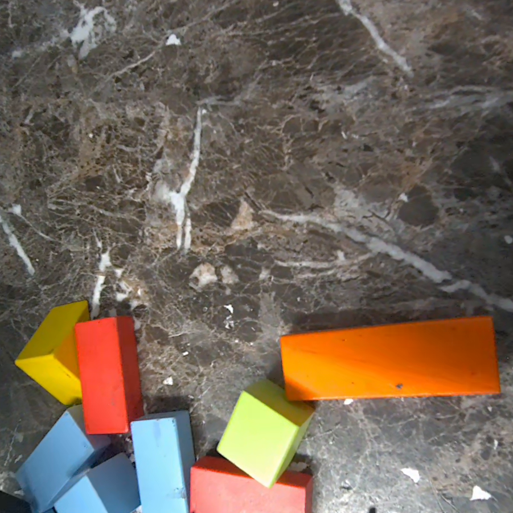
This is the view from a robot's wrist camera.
Operator: What is the distance between the camera and the blue block at x=164, y=459?
Robot: 7.8 inches
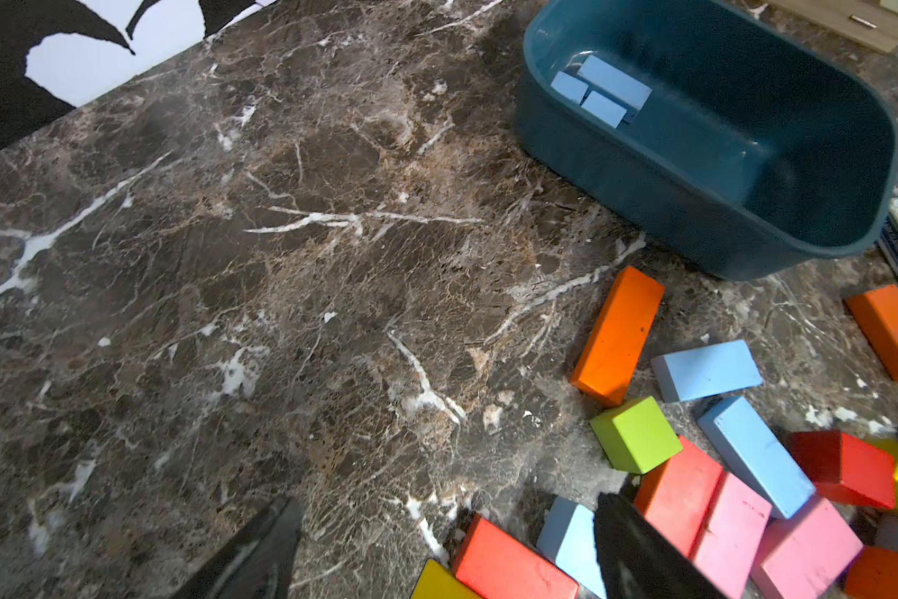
Operator: What is the distance between the camera and the red block at x=849, y=470?
Robot: 7.8 inches
